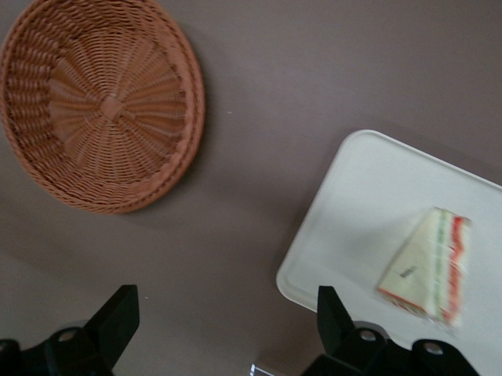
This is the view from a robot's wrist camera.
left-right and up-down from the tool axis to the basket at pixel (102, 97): Left: 205 mm, up: 142 mm.
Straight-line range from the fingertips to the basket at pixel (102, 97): 393 mm.
